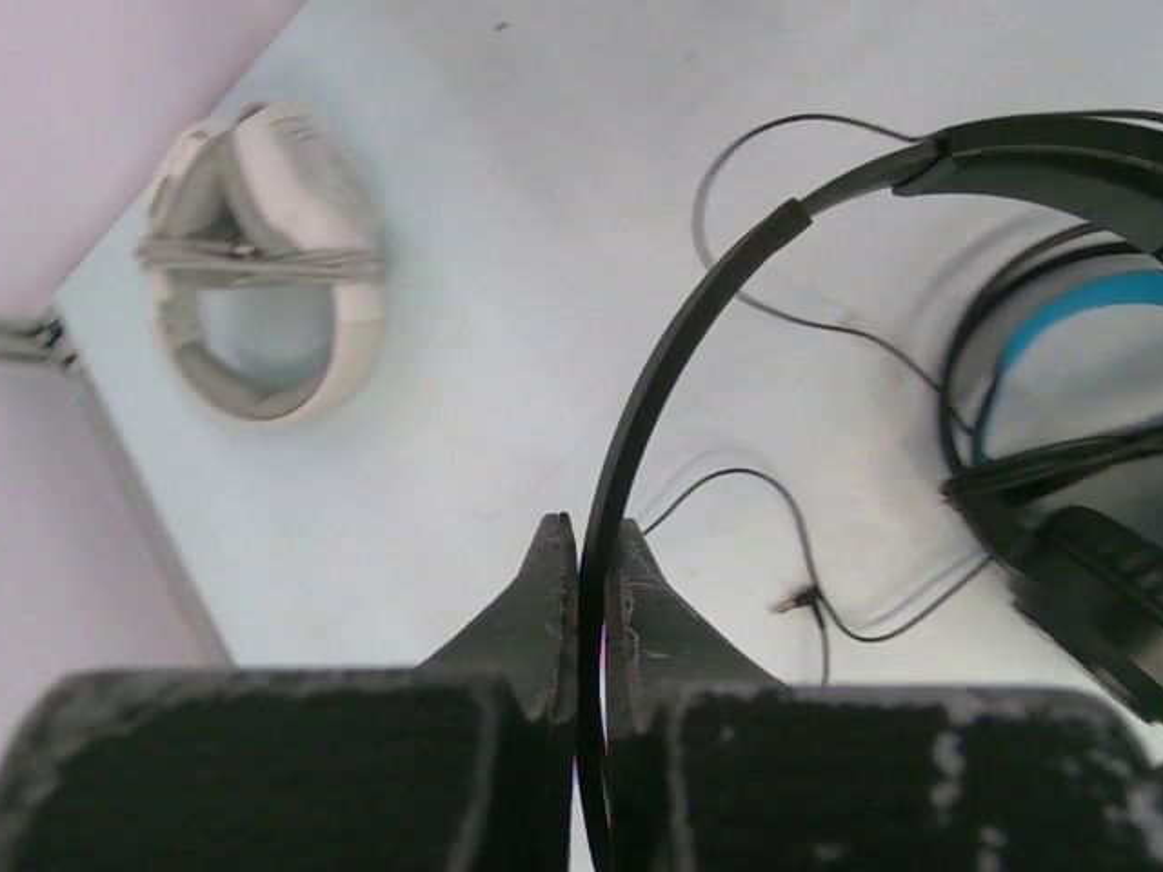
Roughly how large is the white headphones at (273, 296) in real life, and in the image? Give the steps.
Real size ≈ 18.5 cm
Edges: (225, 126), (308, 416)
Apparent size = √((308 − 225)² + (416 − 126)²) = 302 px
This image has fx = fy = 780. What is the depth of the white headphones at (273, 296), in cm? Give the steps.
Distance from the camera = focal length × real size / apparent size = 780 × 18.5 / 302 = 47.8 cm
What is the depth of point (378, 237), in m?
0.538
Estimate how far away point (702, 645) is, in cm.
8.5
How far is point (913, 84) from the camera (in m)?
0.422
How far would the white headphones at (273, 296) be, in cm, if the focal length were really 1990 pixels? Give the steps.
Distance from the camera = focal length × real size / apparent size = 1990 × 18.5 / 302 = 121.9 cm
